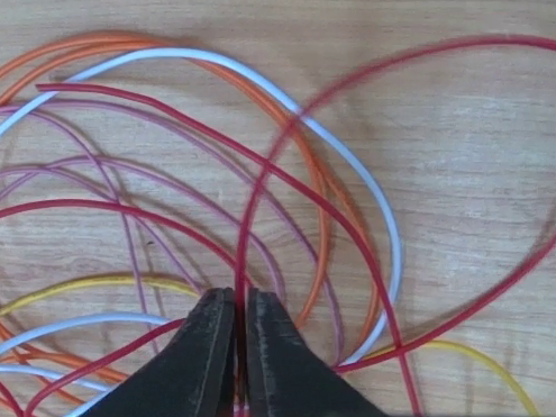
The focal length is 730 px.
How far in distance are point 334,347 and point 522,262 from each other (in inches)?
2.10

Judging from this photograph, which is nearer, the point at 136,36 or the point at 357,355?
the point at 136,36

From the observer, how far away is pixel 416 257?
18.5 cm

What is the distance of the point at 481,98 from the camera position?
17.1cm

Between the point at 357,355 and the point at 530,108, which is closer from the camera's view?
the point at 530,108

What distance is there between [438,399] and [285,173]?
7.5 cm

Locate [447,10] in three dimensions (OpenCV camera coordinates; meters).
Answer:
(0.038, -0.044, 0.166)

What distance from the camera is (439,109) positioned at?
17.3cm

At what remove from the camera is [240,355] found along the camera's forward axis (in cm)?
12.5

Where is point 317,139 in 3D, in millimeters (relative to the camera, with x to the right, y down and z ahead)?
(9, -17, 178)

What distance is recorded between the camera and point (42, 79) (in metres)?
0.181

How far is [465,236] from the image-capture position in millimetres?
182

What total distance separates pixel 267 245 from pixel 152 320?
0.039 meters

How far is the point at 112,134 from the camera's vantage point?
183 mm

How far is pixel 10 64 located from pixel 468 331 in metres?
0.135

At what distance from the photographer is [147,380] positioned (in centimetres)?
9.3

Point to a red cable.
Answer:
[501,41]
